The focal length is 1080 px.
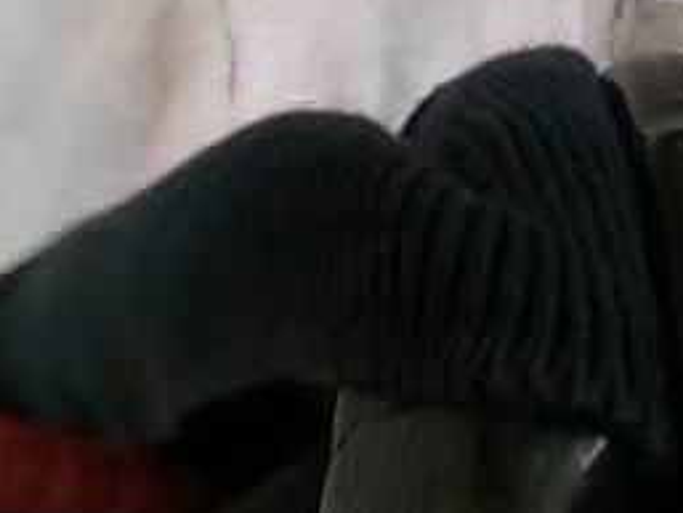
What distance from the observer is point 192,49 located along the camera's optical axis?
84.4 centimetres

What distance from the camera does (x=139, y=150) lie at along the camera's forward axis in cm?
82.6

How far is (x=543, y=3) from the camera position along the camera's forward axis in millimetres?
958

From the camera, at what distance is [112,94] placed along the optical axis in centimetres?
82.2

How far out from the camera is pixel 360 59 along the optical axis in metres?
0.887

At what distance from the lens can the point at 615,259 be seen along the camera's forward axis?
60 millimetres

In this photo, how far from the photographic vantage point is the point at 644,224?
62mm

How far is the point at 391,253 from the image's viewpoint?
0.063m

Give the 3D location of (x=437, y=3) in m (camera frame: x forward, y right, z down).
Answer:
(0.918, 0.083, -0.220)

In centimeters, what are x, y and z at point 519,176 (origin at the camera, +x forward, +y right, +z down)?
(6.2, 1.0, -0.5)

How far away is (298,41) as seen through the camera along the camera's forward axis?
0.871 m
